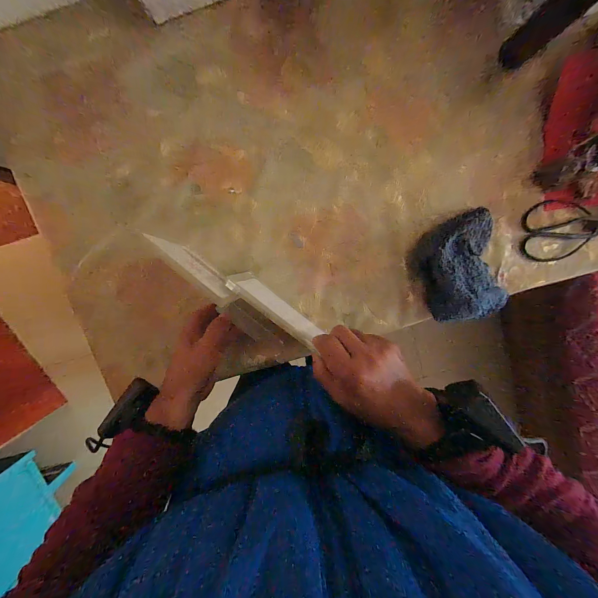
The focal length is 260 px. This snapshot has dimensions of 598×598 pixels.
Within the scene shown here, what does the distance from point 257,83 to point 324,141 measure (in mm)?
128

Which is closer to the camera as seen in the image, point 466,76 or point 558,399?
point 466,76

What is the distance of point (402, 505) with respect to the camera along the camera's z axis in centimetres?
20.0

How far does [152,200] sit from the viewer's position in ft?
1.34

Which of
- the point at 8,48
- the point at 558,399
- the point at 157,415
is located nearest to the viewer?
the point at 157,415

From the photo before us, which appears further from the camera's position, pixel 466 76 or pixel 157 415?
pixel 466 76

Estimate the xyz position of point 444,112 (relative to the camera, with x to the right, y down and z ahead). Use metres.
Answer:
(0.224, -0.287, 0.401)

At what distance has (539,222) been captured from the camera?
1.363 ft

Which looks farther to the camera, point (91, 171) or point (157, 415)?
point (91, 171)

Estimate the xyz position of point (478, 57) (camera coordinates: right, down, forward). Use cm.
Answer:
(25.9, -34.9, 37.6)

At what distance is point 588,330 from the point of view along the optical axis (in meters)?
0.85

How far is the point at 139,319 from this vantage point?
1.461ft

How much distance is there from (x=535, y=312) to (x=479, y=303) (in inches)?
35.88

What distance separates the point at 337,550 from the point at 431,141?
50.6 cm

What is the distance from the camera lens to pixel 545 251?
0.42 m

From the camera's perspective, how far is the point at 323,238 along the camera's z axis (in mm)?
420

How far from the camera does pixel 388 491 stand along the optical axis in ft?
0.70

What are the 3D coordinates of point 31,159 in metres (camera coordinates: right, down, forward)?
(-0.396, -0.207, 0.384)

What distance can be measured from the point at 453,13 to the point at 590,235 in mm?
394

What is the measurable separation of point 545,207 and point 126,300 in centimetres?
70.1

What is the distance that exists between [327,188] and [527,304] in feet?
3.70

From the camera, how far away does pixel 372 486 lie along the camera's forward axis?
0.727ft

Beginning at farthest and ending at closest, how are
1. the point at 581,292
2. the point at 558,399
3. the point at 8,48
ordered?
the point at 558,399, the point at 581,292, the point at 8,48
